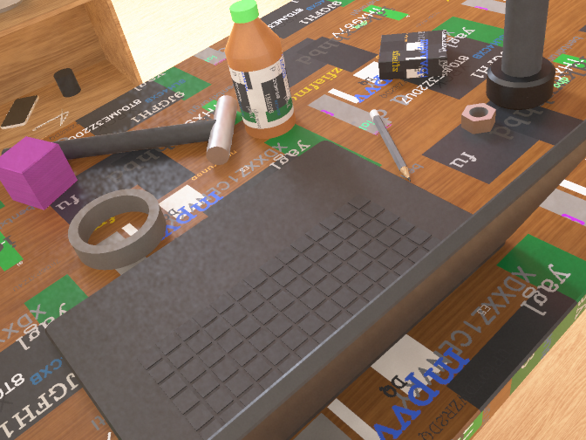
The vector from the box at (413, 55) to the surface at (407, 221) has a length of 287 millimetres.
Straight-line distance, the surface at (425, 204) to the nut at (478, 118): 143 millimetres.
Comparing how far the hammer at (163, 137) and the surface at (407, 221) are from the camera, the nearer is the surface at (407, 221).
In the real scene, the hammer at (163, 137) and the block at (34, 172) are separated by 153 millimetres, point to point.
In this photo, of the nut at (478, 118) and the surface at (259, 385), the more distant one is the nut at (478, 118).
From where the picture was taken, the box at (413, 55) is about 757 millimetres away.
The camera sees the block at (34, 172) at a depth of 672 millimetres.
